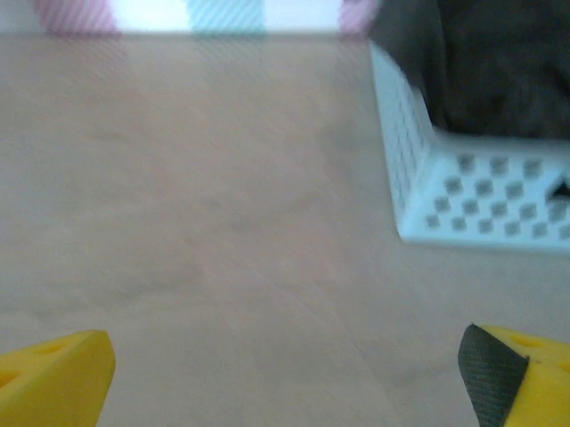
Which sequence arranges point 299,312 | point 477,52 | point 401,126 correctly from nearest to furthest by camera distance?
point 299,312 → point 401,126 → point 477,52

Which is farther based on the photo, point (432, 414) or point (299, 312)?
point (299, 312)

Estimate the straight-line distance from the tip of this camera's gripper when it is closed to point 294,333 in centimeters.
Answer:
9.3

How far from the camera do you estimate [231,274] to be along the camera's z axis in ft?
0.669

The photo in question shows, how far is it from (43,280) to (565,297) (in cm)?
29.6

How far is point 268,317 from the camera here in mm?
187

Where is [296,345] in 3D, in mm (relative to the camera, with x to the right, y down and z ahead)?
(8, 66, 177)

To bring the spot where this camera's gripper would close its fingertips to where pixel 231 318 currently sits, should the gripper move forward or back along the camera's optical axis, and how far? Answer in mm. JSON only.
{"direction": "forward", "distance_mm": 94}

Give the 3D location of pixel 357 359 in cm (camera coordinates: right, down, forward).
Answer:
(3.8, 7.2, 17.2)

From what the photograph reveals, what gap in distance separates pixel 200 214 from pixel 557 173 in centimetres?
19.8

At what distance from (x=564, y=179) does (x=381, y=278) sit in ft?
0.332

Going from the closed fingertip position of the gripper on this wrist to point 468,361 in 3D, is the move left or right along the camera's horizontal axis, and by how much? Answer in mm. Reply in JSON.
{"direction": "right", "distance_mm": 47}

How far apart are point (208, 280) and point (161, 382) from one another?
2.25 inches

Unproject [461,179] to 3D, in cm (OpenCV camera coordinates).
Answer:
(9.0, -1.8, 17.3)

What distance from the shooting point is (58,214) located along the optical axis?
0.767 feet

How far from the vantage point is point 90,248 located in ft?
0.710

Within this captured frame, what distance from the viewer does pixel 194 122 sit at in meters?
0.299

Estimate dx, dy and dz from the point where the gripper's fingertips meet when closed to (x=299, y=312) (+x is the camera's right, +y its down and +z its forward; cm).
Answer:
(0.9, 1.8, 9.6)

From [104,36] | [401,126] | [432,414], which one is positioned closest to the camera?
[432,414]

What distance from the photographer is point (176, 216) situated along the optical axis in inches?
9.16

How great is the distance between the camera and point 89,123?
0.984 feet

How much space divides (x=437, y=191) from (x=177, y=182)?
0.172m

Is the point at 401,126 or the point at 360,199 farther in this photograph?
the point at 360,199

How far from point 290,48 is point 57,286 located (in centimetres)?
32.4

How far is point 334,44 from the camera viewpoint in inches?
15.50

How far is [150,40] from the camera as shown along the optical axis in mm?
402

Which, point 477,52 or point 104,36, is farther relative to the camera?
point 104,36
